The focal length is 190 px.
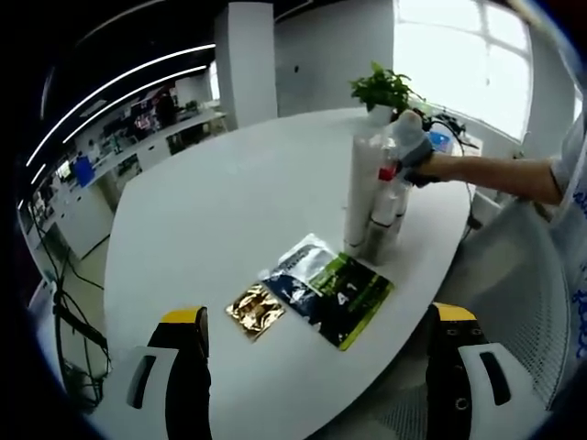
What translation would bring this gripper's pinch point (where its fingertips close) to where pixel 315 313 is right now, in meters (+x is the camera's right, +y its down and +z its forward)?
(0.007, 0.057, 0.100)

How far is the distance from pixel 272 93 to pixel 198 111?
58.77 inches

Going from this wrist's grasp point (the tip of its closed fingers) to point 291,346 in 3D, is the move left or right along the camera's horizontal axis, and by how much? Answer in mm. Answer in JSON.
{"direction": "left", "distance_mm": 22}

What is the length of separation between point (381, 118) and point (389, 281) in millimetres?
952

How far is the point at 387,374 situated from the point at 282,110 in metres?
3.78

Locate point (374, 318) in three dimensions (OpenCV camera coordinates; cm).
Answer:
(7.8, 11.5, 21.5)

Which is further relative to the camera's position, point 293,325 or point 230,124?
point 230,124

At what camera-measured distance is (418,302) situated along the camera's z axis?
0.22m

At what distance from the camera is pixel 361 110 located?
4.563ft

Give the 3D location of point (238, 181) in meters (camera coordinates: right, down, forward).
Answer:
(-0.198, -0.118, 0.484)

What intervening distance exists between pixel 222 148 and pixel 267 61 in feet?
7.69

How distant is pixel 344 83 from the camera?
2151 millimetres

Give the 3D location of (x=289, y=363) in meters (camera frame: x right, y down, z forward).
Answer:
(-0.026, 0.154, 0.178)

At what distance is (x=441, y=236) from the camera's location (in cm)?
31.2

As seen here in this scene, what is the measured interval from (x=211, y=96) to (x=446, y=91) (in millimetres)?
4977

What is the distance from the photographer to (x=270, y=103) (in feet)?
8.10

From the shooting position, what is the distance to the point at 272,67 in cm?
207.5

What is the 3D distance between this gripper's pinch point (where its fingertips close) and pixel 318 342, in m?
0.11

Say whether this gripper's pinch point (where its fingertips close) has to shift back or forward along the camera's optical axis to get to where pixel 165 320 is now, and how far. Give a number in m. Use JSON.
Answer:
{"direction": "back", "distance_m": 0.055}

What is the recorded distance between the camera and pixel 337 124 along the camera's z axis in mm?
943

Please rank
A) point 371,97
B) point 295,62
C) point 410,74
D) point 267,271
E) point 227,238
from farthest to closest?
1. point 295,62
2. point 410,74
3. point 371,97
4. point 227,238
5. point 267,271

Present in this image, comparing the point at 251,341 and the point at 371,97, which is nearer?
the point at 251,341

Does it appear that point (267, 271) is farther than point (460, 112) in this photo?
No

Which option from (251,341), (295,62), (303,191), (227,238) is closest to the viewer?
(251,341)

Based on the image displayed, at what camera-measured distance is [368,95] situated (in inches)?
32.51

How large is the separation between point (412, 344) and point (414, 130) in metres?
0.29

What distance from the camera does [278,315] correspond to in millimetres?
224
